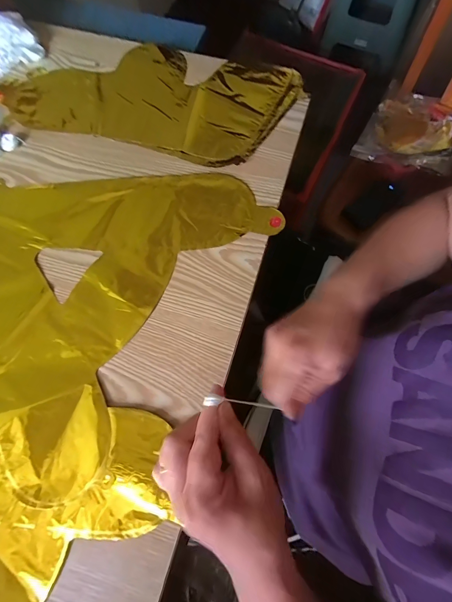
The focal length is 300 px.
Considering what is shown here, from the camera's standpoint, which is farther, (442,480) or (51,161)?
(51,161)

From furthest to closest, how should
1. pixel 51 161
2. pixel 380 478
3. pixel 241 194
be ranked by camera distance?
pixel 51 161 > pixel 241 194 > pixel 380 478

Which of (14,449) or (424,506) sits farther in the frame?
(14,449)

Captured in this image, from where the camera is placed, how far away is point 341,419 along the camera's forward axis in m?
0.308

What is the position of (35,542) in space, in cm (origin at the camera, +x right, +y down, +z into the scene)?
(-16.9, 21.6, 29.3)

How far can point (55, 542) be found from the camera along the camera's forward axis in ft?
0.954

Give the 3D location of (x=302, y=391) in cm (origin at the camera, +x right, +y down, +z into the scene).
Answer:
(6.4, 7.4, 24.4)

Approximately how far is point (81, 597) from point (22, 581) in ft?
0.177

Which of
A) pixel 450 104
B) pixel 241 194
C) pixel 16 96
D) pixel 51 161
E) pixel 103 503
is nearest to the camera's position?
pixel 103 503

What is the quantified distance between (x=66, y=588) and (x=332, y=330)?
32.1cm

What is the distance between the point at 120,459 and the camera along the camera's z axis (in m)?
0.303

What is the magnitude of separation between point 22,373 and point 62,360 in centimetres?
4.2

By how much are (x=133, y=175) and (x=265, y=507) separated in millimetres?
396

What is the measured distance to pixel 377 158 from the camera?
26.78 inches

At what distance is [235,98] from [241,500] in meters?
0.482

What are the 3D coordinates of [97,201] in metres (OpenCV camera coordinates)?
(-0.161, -0.129, 0.392)

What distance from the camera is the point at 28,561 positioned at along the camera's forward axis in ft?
0.952

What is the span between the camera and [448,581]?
0.169 meters

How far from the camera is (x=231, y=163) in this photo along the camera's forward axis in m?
0.395

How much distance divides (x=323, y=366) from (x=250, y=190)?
9.71 inches

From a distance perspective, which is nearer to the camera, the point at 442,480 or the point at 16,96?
the point at 442,480

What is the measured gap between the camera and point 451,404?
202 mm

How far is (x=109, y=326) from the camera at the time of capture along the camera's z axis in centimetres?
34.6
